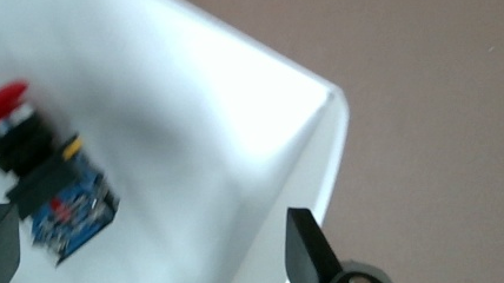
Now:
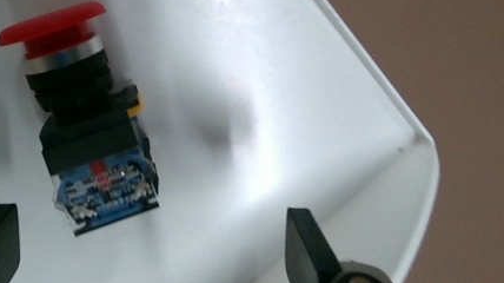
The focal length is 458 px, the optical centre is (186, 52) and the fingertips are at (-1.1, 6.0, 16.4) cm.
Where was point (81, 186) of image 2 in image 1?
[48, 222]
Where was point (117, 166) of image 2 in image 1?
[70, 198]
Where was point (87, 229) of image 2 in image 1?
[63, 257]
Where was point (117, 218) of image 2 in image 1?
[83, 241]
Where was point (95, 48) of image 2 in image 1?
[25, 113]
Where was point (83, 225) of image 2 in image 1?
[61, 255]
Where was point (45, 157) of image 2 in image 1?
[15, 206]
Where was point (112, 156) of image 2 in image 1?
[62, 190]
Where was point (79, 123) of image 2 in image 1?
[29, 173]
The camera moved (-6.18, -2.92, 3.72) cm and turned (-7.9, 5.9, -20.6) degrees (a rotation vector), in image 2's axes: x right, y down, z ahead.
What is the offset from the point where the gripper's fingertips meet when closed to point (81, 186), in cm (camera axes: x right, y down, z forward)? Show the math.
Same point in image 1: (48, 222)
Lens distortion: small
Corrected for the turn = (48, 222) rotated by (7.9, -5.9, 20.6) degrees = (-40, 93)
Disparity in x = -40 - 81 = -121 px
Pixels from centre = -40 - 186 = -226 px
Depth = (focal length * move right - pixels from centre * move ahead) / disparity = (458 * (-6.18) - (-226) * 3.72) / (-121) = (-2830.44 - (-840.72)) / (-121) = -1989.72 / (-121) = 16.4 cm
Right of the camera = (x - centre x) * depth / focal length = (81 - 186) * 16.4 / 458 = -3.8 cm
Down from the camera = (y - centre y) * depth / focal length = (186 - 52) * 16.4 / 458 = 4.8 cm
Offset = (right, down, depth) - fingertips = (-3.8, 4.8, 16.4) - (-1.1, 6.0, 16.4) = (-2.7, -1.2, 0.0) cm
Is that point where the fingertips would close? maybe
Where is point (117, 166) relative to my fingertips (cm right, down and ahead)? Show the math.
Same point in image 1: (70, 198)
Lens distortion: small
Corrected for the turn = (70, 198) rotated by (7.9, -5.9, 20.6) degrees = (-11, 78)
Disparity in x = -11 - 117 = -128 px
Pixels from centre = -11 - 186 = -197 px
Depth = (focal length * move right - pixels from centre * move ahead) / disparity = (458 * (-6.18) - (-197) * 3.72) / (-128) = (-2830.44 - (-732.84)) / (-128) = -2097.6 / (-128) = 16.4 cm
Right of the camera = (x - centre x) * depth / focal length = (117 - 186) * 16.4 / 458 = -2.5 cm
Down from the camera = (y - centre y) * depth / focal length = (166 - 52) * 16.4 / 458 = 4.1 cm
Offset = (right, down, depth) - fingertips = (-2.5, 4.1, 16.4) - (-1.1, 6.0, 16.4) = (-1.4, -1.9, 0.0) cm
Is that point where the fingertips would close? no
